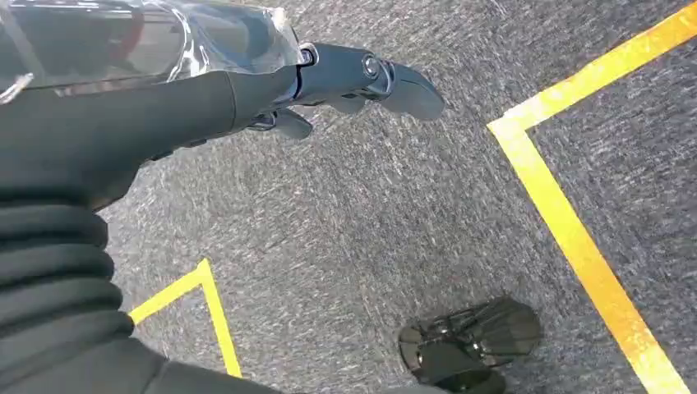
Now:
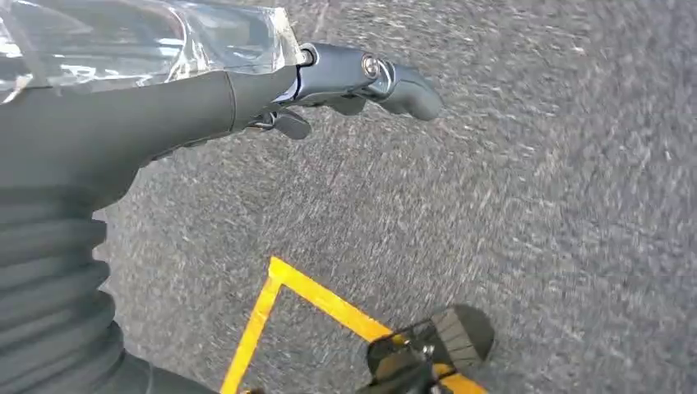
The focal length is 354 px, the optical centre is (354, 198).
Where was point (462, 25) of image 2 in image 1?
out of view
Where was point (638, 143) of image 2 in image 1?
out of view
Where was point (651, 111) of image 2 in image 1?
out of view
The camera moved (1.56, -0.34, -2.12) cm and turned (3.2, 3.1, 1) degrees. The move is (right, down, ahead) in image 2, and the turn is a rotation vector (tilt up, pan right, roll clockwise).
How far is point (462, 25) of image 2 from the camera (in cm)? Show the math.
In image 1: out of view, so can't triangulate
Depth ≈ 40.8 cm
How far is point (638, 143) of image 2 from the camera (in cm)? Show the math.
In image 1: out of view, so can't triangulate
Depth ≈ 32.0 cm
